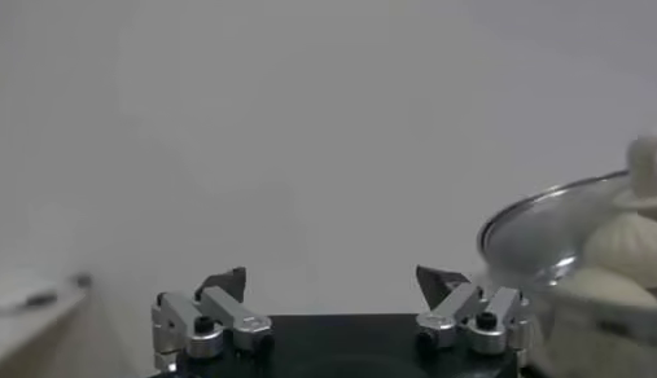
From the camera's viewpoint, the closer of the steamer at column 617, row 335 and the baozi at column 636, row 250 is the steamer.
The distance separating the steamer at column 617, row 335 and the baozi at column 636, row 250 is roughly 16.9 cm.
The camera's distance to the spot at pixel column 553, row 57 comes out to 59.7 cm.
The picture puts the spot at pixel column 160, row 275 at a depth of 61.1 cm.
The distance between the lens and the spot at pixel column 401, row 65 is 59.0 cm.
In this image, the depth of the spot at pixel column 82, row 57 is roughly 56.8 cm.
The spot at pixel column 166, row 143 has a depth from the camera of 58.9 cm.
